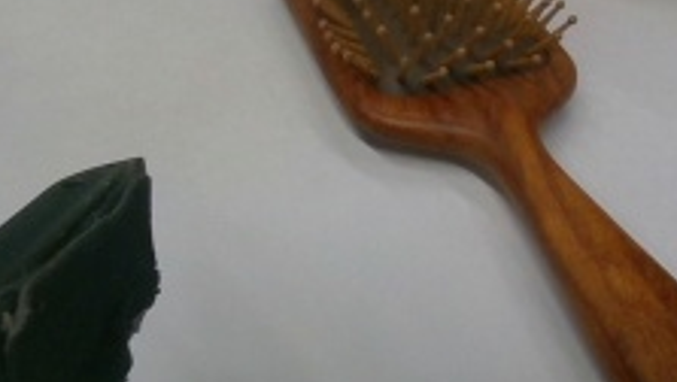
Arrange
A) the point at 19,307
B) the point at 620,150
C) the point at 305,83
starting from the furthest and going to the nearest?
the point at 305,83 → the point at 620,150 → the point at 19,307

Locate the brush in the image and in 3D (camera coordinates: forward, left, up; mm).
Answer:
(496,144), at (190, -46, 14)

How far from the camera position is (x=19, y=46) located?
24.6 centimetres

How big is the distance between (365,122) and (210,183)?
0.164 ft

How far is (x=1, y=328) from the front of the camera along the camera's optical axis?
0.06m

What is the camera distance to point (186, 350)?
161 millimetres

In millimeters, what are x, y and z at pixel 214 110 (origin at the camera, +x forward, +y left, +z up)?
(222, 41, 27)

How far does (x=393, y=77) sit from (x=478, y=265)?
0.06 m

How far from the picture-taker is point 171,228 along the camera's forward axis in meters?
0.19

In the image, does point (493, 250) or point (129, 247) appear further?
point (493, 250)

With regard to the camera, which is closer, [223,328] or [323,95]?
[223,328]

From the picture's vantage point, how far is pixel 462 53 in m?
0.20

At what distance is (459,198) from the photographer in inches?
7.72

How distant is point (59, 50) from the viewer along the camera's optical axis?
24.5cm

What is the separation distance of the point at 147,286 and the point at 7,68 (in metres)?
0.18

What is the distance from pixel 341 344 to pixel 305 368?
0.01m

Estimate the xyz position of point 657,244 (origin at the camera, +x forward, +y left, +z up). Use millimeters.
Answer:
(185, -91, -15)

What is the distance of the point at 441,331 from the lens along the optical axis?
0.17 meters
